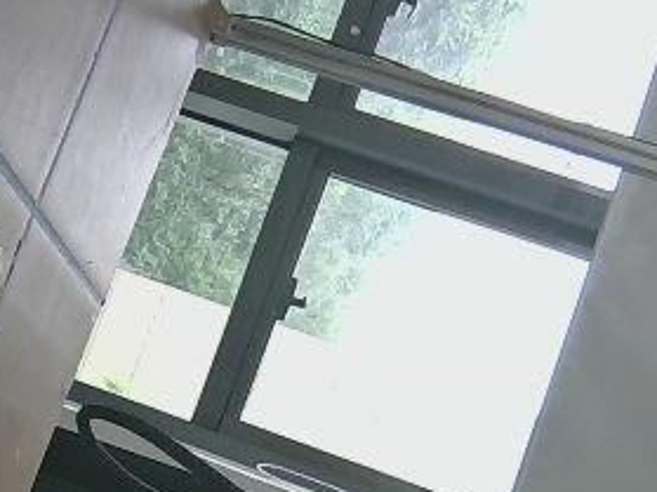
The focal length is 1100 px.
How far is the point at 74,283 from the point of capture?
1168 millimetres

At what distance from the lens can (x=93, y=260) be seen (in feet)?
4.006

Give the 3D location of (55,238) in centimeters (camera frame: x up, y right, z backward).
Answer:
(0.9, -26.3, -104.6)

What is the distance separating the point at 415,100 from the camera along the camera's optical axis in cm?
140.0

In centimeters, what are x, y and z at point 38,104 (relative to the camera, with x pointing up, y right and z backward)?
(11.5, -23.4, -88.3)

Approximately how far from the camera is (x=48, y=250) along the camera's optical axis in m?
1.030

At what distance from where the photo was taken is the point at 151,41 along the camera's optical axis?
3.867ft

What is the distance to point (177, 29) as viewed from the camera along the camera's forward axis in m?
1.267

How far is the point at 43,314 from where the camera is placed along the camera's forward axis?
1.091 metres

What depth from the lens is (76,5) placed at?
90.4 cm

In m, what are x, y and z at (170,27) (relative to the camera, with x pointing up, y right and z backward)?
(0.242, -0.176, -1.238)

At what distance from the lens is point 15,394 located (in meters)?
1.071
